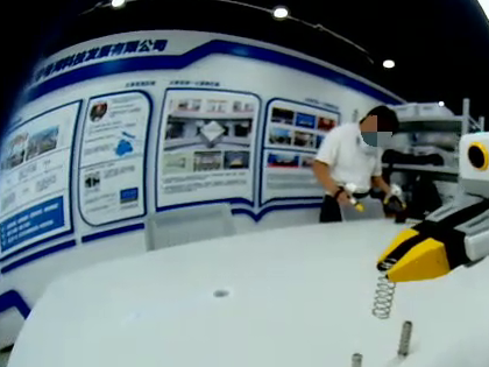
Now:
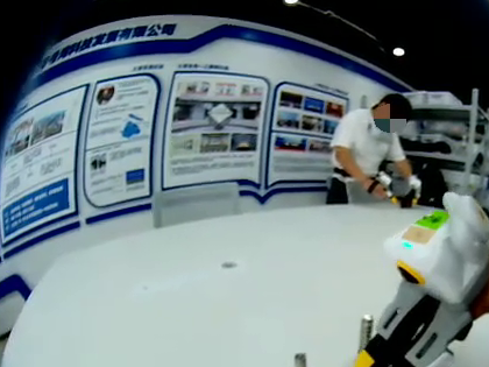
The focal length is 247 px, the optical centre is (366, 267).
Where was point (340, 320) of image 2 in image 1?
[333, 351]
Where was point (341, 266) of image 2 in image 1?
[334, 290]
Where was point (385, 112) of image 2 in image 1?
[373, 125]
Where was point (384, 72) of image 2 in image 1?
[375, 85]
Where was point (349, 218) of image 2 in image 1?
[343, 236]
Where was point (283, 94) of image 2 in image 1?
[274, 110]
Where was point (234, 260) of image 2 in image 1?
[227, 284]
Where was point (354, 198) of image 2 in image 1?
[347, 215]
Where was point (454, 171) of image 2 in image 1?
[447, 183]
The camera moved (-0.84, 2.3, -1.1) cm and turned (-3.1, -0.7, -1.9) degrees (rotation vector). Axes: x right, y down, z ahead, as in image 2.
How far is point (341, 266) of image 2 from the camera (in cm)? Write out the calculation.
In image 1: (334, 290)
Lens distortion: small
Without the rotation = (334, 290) rotated by (3.1, 0.7, 1.9) degrees = (337, 276)
Disparity in y = 276 - 266 = 10 px
Pixels from centre = 276 - 267 = 9 px
Depth = (focal length · move down - pixels from centre · move ahead) / disparity = (247 · 2.3 - 9 · (-1.1)) / 10 = (568.1 - (-9.9)) / 10 = 578 / 10 = 57.8 cm
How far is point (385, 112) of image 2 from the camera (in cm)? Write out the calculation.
In image 1: (373, 125)
Lens distortion: too large to triangulate
Estimated depth ≈ 129.1 cm
